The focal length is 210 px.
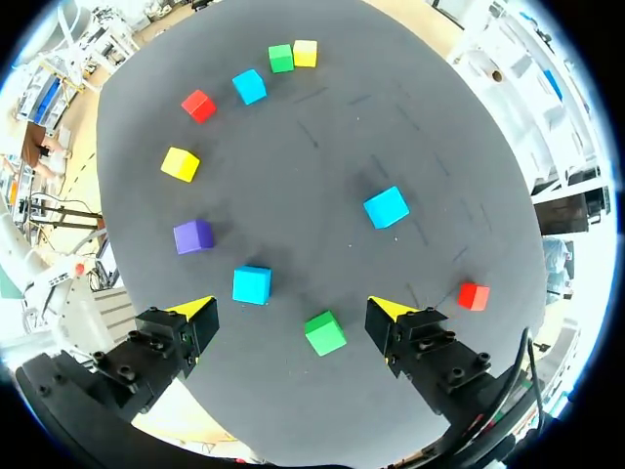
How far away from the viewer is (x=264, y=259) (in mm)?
211

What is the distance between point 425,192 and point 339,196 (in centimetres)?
10.6

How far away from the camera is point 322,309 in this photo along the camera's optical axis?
0.20 metres

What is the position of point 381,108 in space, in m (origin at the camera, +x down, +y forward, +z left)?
(-0.150, 0.216, -0.106)

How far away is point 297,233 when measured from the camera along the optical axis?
0.693ft

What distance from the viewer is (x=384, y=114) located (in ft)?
0.71

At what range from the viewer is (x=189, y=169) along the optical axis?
210mm

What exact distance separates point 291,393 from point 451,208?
1.005ft

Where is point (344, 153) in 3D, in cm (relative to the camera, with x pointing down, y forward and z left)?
(-8.1, 21.5, -5.1)

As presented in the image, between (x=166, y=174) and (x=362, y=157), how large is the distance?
245 millimetres

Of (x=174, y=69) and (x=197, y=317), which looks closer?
(x=197, y=317)

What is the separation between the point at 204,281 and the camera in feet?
0.70

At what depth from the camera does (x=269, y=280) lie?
19.7cm

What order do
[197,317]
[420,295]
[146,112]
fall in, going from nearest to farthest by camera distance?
[197,317]
[420,295]
[146,112]

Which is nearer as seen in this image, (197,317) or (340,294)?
(197,317)

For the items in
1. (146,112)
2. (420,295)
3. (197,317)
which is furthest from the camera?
(146,112)

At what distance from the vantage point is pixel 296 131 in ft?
0.72

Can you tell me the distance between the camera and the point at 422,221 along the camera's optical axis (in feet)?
0.67

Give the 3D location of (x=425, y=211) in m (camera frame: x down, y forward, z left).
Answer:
(-0.018, 0.206, -0.147)

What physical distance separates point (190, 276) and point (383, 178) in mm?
246

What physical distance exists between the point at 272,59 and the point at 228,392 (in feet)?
1.47

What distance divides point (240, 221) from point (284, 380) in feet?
0.65

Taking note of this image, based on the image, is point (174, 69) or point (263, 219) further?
point (174, 69)
